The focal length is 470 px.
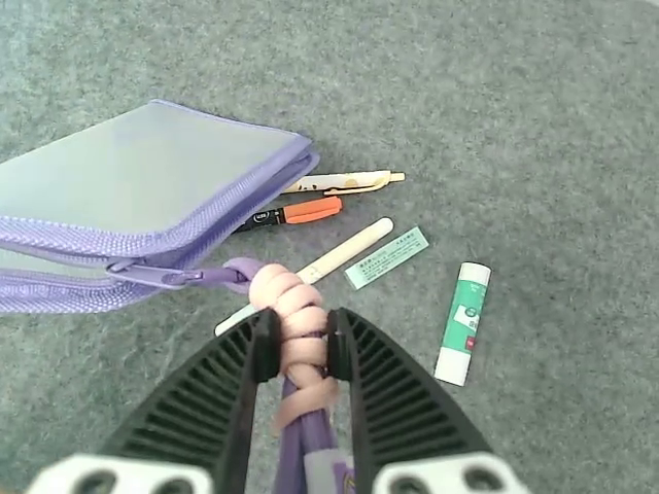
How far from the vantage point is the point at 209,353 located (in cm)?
10.8

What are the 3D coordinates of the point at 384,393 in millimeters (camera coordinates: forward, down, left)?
(98, 31, -12)

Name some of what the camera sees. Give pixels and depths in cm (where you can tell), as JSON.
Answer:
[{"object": "cream pen", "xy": [340, 182], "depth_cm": 33.8}, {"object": "pink coiled pull cord", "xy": [289, 289]}, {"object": "green-and-white glue stick", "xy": [465, 322], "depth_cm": 31.4}]

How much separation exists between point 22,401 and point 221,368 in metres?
0.29

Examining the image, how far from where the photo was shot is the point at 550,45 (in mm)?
363

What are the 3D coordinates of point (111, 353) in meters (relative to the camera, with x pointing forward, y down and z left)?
(0.321, 0.075, 0.145)

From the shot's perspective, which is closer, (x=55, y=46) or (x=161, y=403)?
(x=161, y=403)

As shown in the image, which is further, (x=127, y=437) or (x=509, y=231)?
(x=509, y=231)

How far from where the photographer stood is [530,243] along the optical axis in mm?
334

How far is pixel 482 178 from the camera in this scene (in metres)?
0.34

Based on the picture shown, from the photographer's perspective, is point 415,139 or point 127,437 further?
point 415,139

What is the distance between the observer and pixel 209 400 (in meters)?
0.09

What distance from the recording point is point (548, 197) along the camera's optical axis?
34.0cm

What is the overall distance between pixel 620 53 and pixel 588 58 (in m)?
0.03

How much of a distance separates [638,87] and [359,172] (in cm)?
22.5

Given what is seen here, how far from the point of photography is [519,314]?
325 millimetres

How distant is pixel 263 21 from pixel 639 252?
32.7 cm

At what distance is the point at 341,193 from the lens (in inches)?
13.42
